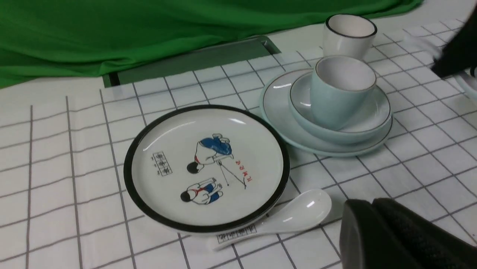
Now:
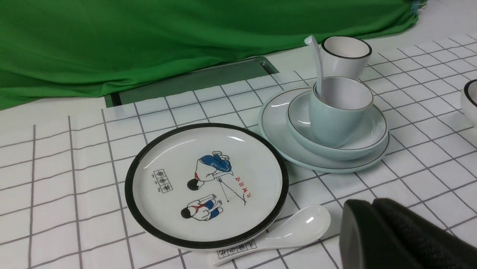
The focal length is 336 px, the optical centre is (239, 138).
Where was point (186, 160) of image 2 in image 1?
[185, 142]
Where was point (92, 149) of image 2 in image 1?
[91, 130]
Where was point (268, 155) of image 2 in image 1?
[269, 138]
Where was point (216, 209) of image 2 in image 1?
[216, 193]
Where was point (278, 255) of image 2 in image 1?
[278, 240]
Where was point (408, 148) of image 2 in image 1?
[411, 131]
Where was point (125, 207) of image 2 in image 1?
[124, 191]
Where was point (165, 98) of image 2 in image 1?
[165, 78]
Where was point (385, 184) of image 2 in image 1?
[387, 168]
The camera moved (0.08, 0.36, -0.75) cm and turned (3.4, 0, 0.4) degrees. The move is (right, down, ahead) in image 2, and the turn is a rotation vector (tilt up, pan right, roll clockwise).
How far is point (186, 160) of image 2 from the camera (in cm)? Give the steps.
Match in image 1: (185, 142)
Lens distortion: small
Without the rotation = (185, 142) rotated by (-3.4, 0, -0.4) degrees = (185, 162)
Shift in y = 162 - 160 = 2 px, too small to triangulate
Estimated depth ≈ 43.3 cm
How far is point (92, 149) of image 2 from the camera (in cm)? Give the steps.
Match in image 1: (91, 130)
Lens distortion: small
Without the rotation = (91, 130) rotated by (-3.4, 0, -0.4) degrees = (91, 151)
Shift in y = 151 - 149 = 2 px, too small to triangulate
Estimated depth ≈ 45.1 cm
